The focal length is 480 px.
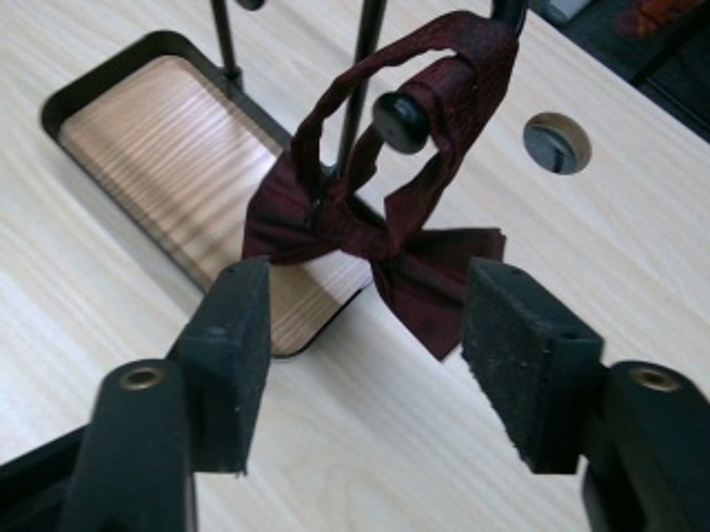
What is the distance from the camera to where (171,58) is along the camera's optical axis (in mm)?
299

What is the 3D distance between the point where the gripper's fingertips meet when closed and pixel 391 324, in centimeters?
17.0

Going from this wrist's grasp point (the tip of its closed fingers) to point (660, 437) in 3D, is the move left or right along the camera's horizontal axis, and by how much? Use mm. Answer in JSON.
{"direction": "right", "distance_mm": 34}

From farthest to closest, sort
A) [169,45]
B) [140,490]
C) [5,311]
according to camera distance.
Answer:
[169,45]
[5,311]
[140,490]

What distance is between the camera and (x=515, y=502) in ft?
0.852

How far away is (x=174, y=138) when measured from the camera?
0.284m

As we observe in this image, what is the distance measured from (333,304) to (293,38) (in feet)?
0.637

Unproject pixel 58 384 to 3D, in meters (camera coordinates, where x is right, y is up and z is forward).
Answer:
(-0.154, -0.062, 0.240)

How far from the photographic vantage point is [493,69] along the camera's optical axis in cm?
11.0

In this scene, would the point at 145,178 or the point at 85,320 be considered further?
the point at 145,178

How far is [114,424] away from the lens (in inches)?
2.26

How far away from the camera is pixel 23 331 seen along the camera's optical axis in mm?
245

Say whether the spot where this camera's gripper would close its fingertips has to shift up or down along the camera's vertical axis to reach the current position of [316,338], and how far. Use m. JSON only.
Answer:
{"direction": "down", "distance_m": 0.034}

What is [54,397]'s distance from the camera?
238mm

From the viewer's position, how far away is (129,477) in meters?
0.050

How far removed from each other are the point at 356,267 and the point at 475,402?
0.101 metres

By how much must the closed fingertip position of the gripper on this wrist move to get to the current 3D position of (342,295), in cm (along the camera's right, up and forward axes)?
(-1.0, -1.0, 15.8)

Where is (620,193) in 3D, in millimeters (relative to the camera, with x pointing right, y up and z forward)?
(179, 49, 336)

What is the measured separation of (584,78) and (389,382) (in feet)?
0.889

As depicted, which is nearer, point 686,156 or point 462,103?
point 462,103

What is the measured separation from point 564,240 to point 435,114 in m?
0.249

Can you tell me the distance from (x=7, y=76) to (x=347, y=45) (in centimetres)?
22.1

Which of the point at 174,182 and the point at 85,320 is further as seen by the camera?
the point at 174,182

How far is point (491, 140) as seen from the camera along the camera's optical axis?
334 mm

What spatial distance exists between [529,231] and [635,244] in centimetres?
7.3

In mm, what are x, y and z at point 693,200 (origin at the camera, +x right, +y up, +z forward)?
(232, 45, 344)

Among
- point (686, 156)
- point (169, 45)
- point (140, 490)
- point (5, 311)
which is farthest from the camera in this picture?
point (686, 156)
